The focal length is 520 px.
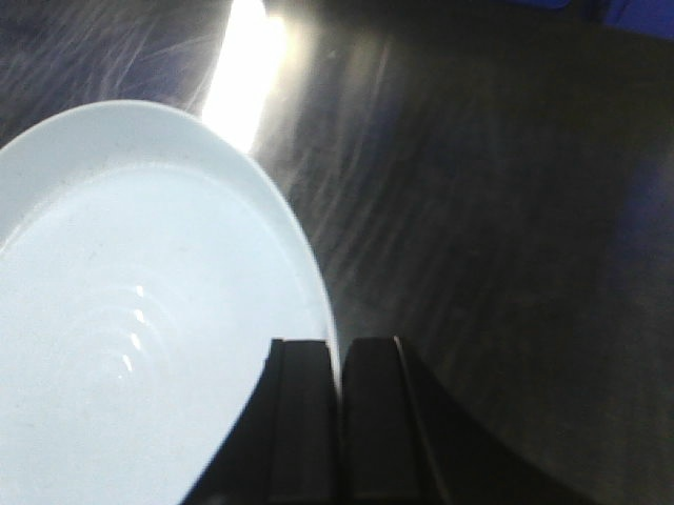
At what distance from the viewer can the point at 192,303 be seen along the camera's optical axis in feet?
0.607

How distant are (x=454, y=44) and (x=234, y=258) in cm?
20.4

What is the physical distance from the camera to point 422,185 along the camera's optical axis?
0.878 feet

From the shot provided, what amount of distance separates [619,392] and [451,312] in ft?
0.238

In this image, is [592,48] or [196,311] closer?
[196,311]

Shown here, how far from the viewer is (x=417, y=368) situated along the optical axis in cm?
10.2

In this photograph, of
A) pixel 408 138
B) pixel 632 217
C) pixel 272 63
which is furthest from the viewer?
pixel 272 63

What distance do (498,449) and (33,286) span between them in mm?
176

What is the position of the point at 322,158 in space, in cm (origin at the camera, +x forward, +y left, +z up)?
(28.2, 0.8, 4.1)

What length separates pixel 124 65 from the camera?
0.324m

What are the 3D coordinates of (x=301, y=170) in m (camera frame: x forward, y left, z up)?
(0.281, 0.019, 0.034)

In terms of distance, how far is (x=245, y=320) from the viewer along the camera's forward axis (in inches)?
6.84

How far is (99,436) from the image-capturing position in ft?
0.611

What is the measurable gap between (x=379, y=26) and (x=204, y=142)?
197 mm

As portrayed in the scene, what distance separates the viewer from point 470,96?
28.9 centimetres

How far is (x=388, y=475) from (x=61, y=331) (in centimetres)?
15.7

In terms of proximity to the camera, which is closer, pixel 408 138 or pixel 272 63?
pixel 408 138

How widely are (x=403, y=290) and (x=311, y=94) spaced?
0.128 meters

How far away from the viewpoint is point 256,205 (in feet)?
0.520

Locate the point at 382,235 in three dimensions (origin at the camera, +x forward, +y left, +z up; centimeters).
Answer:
(25.8, -2.2, 0.0)

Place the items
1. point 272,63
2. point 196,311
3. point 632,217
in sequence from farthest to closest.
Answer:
point 272,63 > point 632,217 > point 196,311

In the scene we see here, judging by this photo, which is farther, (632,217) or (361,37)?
(361,37)

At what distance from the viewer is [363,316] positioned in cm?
24.4
